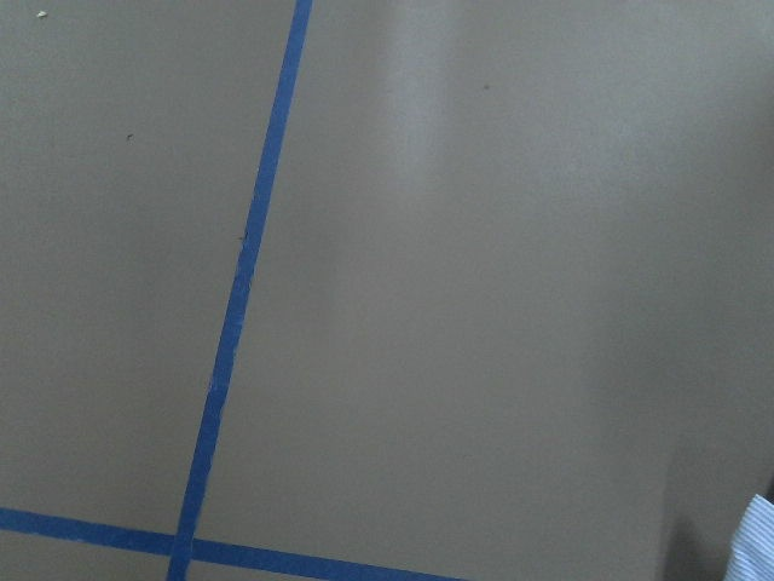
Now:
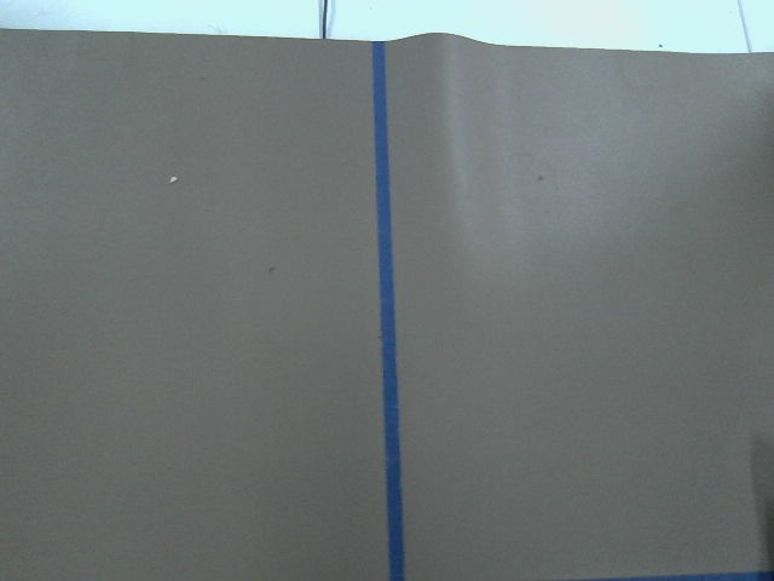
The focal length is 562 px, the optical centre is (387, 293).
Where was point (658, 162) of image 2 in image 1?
[637, 95]
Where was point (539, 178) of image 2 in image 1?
[484, 87]
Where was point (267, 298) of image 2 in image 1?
[117, 167]
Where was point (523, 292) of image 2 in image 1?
[430, 217]
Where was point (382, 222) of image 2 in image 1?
[278, 104]
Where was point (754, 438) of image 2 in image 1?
[679, 447]
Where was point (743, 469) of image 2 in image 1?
[656, 481]
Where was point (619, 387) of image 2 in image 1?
[522, 353]
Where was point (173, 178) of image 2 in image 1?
[42, 12]
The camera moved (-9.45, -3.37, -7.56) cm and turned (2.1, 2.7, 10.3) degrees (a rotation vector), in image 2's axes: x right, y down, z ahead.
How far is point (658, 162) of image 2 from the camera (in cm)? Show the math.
Same point in image 1: (637, 95)
Lens distortion: small
With the camera's turn undone = (637, 95) rotated by (-2.1, -2.7, -10.3) degrees = (567, 83)
Disparity in x = 567 - 658 = -91 px
Pixels from centre = 567 - 387 = 180 px
Depth = (focal length * move right - pixels from centre * move ahead) / disparity = (562 * (-9.45) - 180 * (-7.56)) / (-91) = (-5310.9 - (-1360.8)) / (-91) = -3950.1 / (-91) = 43.4 cm
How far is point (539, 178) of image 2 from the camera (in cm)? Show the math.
Same point in image 1: (484, 87)
Lens distortion: small
With the camera's turn undone = (484, 87) rotated by (-2.1, -2.7, -10.3) degrees = (420, 100)
Disparity in x = 420 - 539 = -119 px
Pixels from centre = 420 - 387 = 33 px
Depth = (focal length * move right - pixels from centre * move ahead) / disparity = (562 * (-9.45) - 33 * (-7.56)) / (-119) = (-5310.9 - (-249.48)) / (-119) = -5061.42 / (-119) = 42.5 cm
